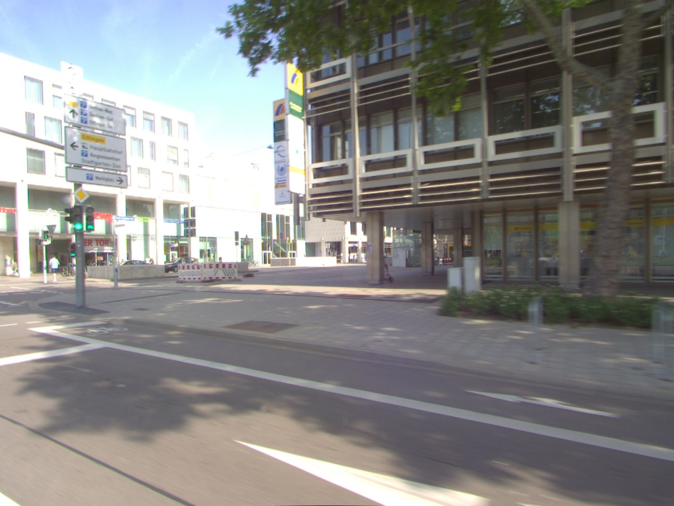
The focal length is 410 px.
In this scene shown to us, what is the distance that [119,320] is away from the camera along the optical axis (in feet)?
34.4

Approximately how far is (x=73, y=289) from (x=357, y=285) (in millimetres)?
14328

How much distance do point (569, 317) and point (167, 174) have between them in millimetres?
55100

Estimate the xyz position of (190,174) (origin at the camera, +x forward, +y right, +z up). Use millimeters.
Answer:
(58019, -20661, 10577)

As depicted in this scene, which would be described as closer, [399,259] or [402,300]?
[402,300]

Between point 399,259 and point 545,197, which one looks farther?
point 399,259

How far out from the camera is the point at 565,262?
14.6m

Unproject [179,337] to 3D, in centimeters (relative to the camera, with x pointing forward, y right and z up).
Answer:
(826, -319, -165)

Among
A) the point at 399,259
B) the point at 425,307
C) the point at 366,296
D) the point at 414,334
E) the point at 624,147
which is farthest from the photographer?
the point at 399,259

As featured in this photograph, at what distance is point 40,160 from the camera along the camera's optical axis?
140 ft

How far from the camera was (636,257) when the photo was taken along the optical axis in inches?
631

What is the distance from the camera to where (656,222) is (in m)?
15.6

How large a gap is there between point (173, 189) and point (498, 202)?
162 feet

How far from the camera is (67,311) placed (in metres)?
12.3

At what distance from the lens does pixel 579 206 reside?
14422mm

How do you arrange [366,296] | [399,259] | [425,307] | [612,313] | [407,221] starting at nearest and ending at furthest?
[612,313] < [425,307] < [366,296] < [407,221] < [399,259]

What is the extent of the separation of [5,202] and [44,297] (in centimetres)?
3549

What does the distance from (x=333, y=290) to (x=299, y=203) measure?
574 centimetres

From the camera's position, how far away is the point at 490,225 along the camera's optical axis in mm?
18536

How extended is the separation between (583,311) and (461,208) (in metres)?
9.40

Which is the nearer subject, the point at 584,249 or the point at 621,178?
the point at 621,178

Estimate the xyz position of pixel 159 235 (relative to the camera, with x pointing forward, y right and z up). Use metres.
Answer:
(53.73, -23.37, 2.28)

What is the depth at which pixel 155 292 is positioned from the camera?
17.6 meters
